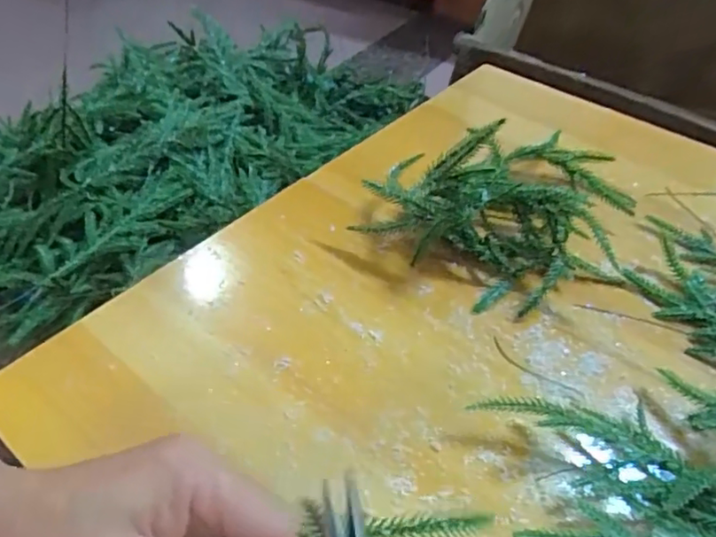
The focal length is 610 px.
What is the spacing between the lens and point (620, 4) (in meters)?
1.051

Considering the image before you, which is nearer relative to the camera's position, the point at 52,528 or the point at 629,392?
the point at 52,528

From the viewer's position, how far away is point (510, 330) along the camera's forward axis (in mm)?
406

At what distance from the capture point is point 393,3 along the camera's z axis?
2.184 m

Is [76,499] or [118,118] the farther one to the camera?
[118,118]

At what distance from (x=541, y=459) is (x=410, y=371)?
0.293ft

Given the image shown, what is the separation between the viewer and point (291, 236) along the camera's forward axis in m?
0.465

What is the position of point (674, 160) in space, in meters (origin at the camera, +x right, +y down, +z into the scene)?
(0.284, -0.097, 0.561)

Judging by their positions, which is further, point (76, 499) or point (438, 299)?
point (438, 299)

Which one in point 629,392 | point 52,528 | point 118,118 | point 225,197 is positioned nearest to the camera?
point 52,528

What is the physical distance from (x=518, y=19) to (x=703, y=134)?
49.7 cm

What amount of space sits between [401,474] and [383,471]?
10mm

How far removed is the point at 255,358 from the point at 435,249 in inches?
6.19

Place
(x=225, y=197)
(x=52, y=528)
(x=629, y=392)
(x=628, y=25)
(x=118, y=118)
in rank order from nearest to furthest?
(x=52, y=528) < (x=629, y=392) < (x=225, y=197) < (x=118, y=118) < (x=628, y=25)

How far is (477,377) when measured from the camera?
379mm

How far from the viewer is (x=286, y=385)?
14.53 inches

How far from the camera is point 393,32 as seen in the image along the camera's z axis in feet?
6.449

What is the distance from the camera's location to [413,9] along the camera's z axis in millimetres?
2114

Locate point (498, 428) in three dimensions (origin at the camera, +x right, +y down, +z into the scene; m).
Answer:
(0.080, 0.091, 0.350)

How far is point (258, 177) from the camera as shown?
72.4 centimetres

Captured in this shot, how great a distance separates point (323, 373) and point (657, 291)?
0.243 meters

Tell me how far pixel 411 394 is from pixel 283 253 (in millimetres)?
150

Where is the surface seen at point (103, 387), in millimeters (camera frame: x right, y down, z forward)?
(-155, 73, 362)
